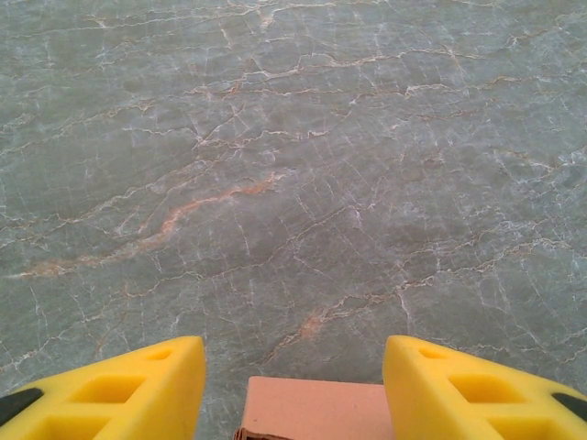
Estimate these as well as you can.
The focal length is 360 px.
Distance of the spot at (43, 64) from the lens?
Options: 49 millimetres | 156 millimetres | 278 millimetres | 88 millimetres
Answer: 278 millimetres
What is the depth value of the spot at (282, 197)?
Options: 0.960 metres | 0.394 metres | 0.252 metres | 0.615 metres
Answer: 0.252 metres
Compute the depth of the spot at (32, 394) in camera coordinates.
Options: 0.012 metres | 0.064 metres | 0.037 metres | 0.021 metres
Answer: 0.064 metres
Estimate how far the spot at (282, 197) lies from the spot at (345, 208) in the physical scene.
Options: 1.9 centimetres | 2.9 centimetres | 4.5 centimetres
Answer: 4.5 centimetres
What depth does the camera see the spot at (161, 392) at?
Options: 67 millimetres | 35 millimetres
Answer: 67 millimetres
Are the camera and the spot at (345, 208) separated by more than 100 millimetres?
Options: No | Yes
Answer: Yes
